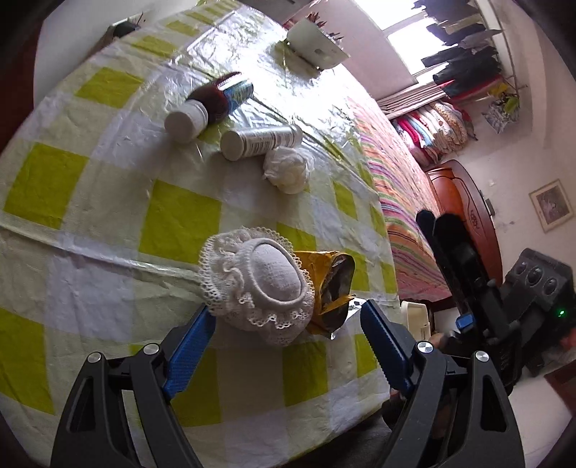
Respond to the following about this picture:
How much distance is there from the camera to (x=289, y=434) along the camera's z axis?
0.440 feet

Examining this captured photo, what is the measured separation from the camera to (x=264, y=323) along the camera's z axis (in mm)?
117

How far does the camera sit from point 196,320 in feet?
0.317

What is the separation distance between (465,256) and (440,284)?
1424 mm

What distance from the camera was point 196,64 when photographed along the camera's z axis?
0.192 m

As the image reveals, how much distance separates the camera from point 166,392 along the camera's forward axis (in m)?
0.055

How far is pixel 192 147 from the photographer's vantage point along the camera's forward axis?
161 millimetres

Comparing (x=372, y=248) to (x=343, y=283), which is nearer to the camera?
(x=343, y=283)

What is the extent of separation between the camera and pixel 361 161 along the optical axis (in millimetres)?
463

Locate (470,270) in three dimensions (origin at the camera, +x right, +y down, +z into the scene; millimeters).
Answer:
(93, 14, 84)

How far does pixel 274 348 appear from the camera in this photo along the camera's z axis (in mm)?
158

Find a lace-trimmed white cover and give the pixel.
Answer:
[265,277]

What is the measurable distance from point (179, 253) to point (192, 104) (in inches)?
4.33

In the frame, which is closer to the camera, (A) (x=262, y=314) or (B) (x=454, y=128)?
(A) (x=262, y=314)

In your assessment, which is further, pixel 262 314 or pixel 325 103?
pixel 325 103

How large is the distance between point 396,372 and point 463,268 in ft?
0.207

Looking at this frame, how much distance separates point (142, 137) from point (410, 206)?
75.0 cm

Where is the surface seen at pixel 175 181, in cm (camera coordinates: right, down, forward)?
(-8.3, -4.6, 14.4)
